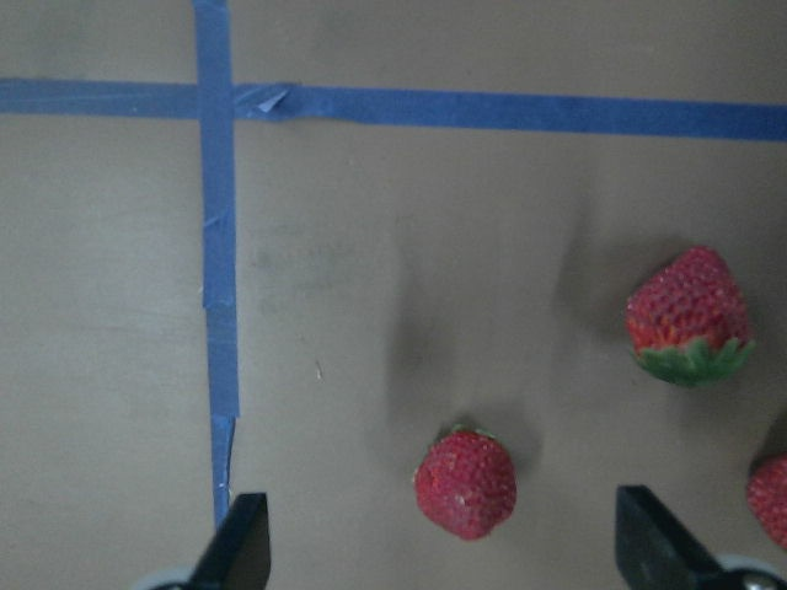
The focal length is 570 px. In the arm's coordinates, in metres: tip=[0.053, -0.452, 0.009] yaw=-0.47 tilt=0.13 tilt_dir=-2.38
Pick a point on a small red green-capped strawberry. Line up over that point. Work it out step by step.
Small red green-capped strawberry: at (766, 491)
Where the gripper would land: (438, 483)
Gap right in the image ≈ 0.098 m
Gap up in the image ≈ -0.006 m
Image right, in the arm's axes = (cos(yaw), sin(yaw)) = (cos(-0.47), sin(-0.47)) = (0.892, -0.453)
Image up, in the arm's axes = (-sin(yaw), cos(yaw)) = (0.453, 0.892)
Move = gap right × image right + gap up × image up = 0.098 × (0.892, -0.453) + (-0.006) × (0.453, 0.892) = (0.085, -0.050) m
Target = tip + move = (0.053, -0.452) + (0.085, -0.050) = (0.138, -0.502) m
Distance to move = √(0.085² + (-0.050)²) = 0.099 m
Lined up to begin with (within 0.02 m)? 0.099 ≥ 0.02, so no
